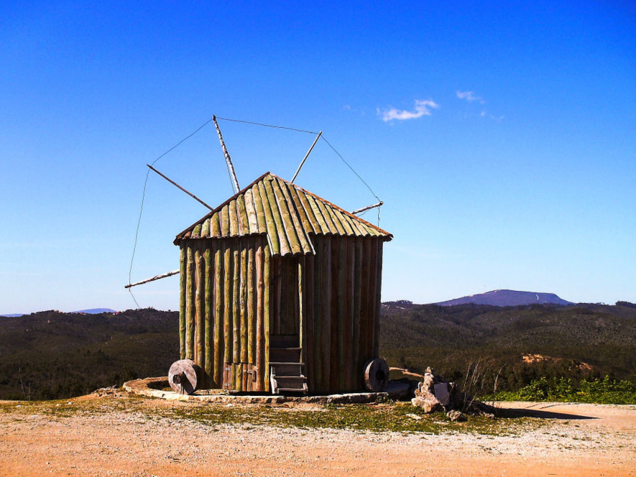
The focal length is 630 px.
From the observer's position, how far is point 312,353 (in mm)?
13589

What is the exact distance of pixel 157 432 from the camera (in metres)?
9.55

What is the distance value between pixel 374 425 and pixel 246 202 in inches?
251

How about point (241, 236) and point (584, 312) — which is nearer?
point (241, 236)

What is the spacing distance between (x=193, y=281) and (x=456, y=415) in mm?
6377

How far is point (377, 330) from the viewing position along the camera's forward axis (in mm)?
14730

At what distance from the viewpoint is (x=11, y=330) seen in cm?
4087

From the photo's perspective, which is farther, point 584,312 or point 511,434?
point 584,312

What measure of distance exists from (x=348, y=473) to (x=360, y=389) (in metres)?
6.49

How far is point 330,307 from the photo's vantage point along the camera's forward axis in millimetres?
13908

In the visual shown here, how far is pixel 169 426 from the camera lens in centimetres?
1010

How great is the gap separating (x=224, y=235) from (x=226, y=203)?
1.41 m

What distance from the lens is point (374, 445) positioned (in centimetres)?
931

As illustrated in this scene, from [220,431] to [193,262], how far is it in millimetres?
5208

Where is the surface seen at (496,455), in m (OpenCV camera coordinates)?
(2.53, 3.09, 8.91)

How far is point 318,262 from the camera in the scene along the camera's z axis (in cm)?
1393

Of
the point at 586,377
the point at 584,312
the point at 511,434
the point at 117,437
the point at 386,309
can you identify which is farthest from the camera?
the point at 386,309

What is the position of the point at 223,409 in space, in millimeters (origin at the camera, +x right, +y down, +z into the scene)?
(-1798, 3249, 11847)

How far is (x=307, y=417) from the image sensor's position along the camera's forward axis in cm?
1125

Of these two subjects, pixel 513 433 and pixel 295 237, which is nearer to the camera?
pixel 513 433

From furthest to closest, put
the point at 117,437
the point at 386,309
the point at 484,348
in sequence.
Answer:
the point at 386,309
the point at 484,348
the point at 117,437

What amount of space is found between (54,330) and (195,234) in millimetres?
31642

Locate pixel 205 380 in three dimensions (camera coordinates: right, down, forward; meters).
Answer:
(-2.47, 3.12, 13.75)
